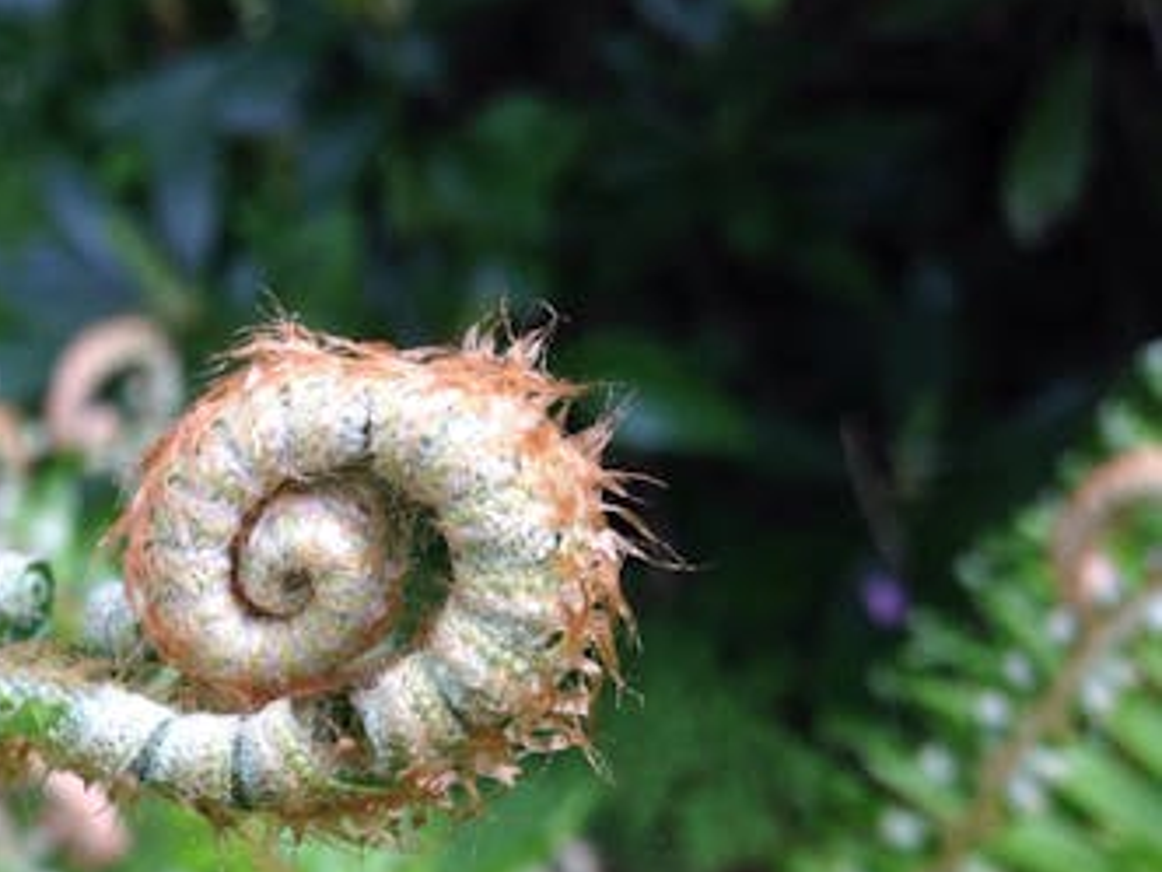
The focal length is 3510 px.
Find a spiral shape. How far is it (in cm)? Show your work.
Location: (386, 548)
Opposite edges: (145, 467), (614, 625)
Apparent size = sqrt((614 - 145)**2 + (625 - 467)**2) = 495 px
Real size ~ 3.7 cm
Distance from the camera = focal length * real size / apparent size = 3510 * 3.7 / 495 = 26.2 cm
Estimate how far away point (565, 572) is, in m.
0.26
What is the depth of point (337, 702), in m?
0.27
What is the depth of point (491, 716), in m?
0.26
